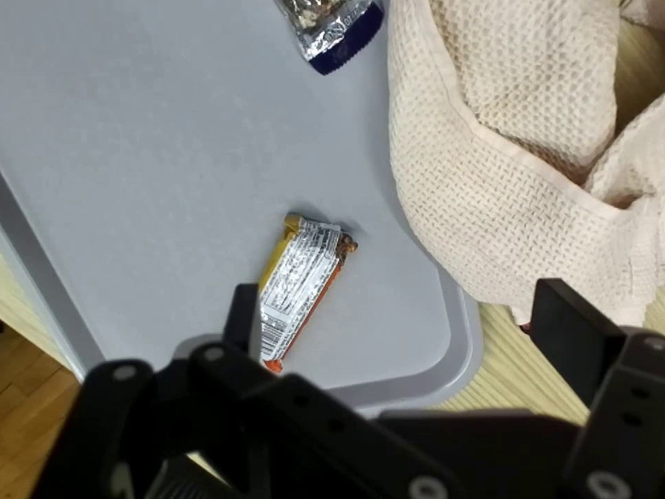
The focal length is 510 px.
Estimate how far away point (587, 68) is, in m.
0.231
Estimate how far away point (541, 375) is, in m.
0.374
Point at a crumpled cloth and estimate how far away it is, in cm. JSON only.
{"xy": [512, 201], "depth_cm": 28.2}
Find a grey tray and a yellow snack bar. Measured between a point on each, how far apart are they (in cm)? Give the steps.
Grey tray: at (165, 173), depth ≈ 33.0 cm
Yellow snack bar: at (301, 288), depth ≈ 32.9 cm
Offset across the image ≈ 11.6 cm
Depth offset = 33.0 - 32.9 = 0.1 cm
Distance = sqrt(offset across the image^2 + depth offset^2) = sqrt(11.6^2 + 0.1^2) = 11.6 cm
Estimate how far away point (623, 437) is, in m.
0.078
